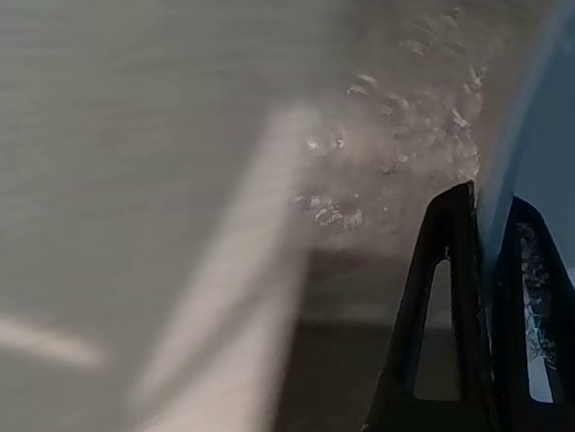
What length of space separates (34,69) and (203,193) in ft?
0.178

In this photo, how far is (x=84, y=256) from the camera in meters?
0.199

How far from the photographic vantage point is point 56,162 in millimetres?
189

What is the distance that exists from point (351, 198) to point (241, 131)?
44 mm

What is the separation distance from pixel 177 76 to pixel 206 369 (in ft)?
0.318

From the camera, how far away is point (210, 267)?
0.686 ft

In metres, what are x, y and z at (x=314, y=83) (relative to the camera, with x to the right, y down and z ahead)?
(0.009, -0.041, 0.197)

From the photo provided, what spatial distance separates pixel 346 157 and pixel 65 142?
0.082 m

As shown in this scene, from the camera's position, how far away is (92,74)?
18.4 centimetres

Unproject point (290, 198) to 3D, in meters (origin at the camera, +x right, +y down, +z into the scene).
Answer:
(0.002, -0.006, 0.208)

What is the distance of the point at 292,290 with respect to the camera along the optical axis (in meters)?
0.220

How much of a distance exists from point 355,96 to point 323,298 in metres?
0.071

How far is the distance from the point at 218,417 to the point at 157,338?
3.9 cm

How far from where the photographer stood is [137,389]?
0.714 ft

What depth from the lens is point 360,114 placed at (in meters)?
0.206

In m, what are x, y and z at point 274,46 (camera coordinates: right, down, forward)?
(-0.003, -0.050, 0.191)

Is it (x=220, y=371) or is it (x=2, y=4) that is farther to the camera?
(x=220, y=371)

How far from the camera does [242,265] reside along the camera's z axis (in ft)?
0.694

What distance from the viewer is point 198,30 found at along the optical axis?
0.185 meters
